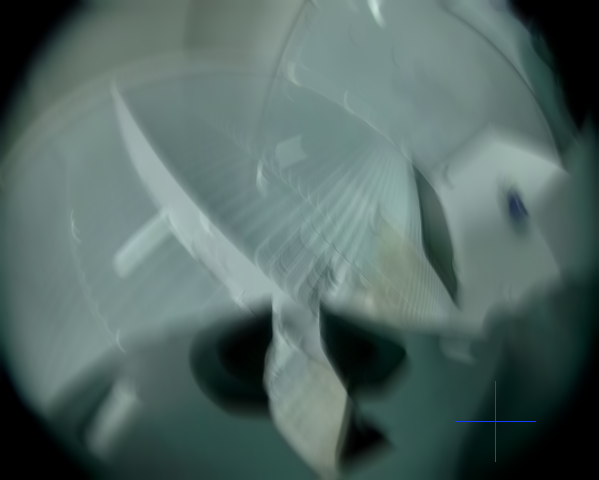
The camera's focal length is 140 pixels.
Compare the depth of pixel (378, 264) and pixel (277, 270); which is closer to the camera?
pixel (277, 270)
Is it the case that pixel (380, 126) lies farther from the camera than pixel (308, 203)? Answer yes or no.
yes
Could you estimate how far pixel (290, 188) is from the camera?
approx. 0.230 m
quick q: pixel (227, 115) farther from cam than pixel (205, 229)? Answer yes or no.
yes
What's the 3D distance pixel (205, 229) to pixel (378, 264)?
approx. 0.259 m
